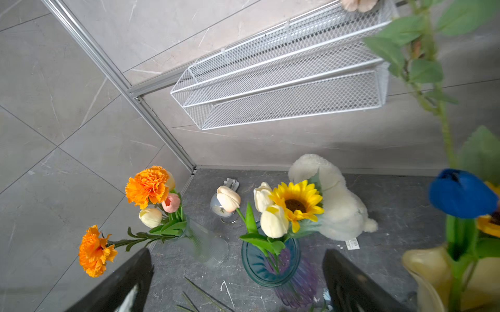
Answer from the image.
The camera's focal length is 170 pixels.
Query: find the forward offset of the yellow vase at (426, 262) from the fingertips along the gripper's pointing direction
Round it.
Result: 7 centimeters
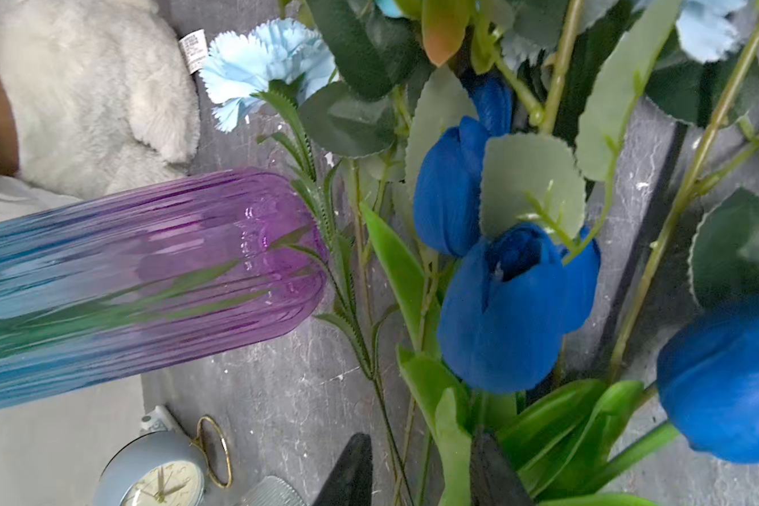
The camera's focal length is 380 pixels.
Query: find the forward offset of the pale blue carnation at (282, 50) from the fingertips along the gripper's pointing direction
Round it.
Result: 14 centimeters
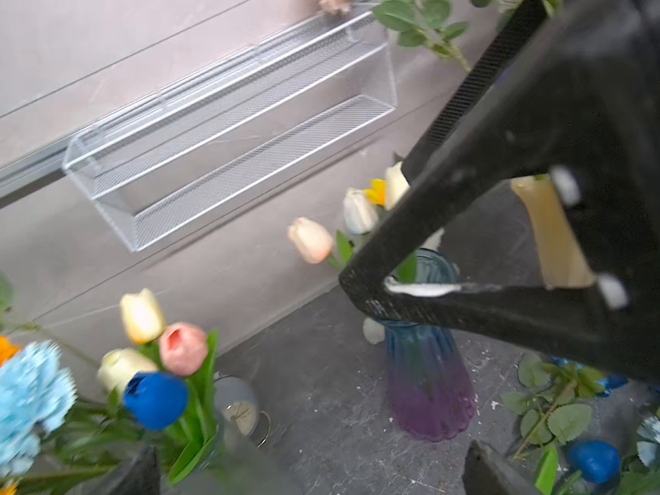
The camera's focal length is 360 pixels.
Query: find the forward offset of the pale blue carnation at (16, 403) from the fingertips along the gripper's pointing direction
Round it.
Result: 9 centimeters
